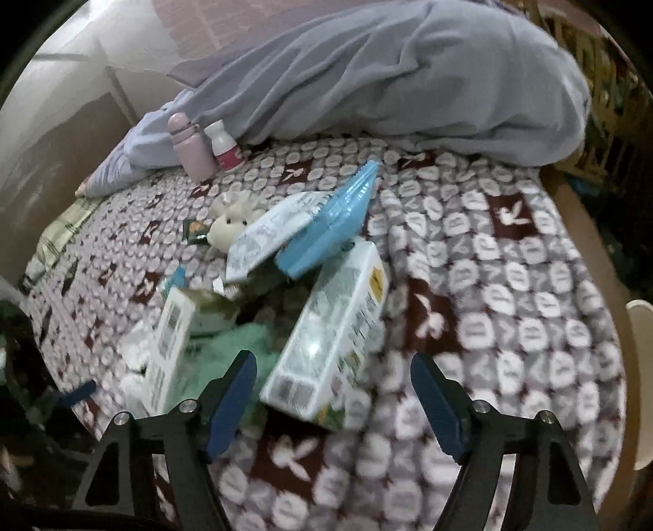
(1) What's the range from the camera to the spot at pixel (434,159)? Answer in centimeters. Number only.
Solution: 26.0
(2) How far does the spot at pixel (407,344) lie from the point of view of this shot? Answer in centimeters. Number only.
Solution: 15.7
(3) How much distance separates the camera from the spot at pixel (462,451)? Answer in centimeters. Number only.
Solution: 5.5
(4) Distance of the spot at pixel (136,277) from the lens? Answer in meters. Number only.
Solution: 0.328
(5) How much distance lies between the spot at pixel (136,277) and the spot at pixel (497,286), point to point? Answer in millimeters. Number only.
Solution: 479
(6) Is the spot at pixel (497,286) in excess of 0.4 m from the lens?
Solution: no
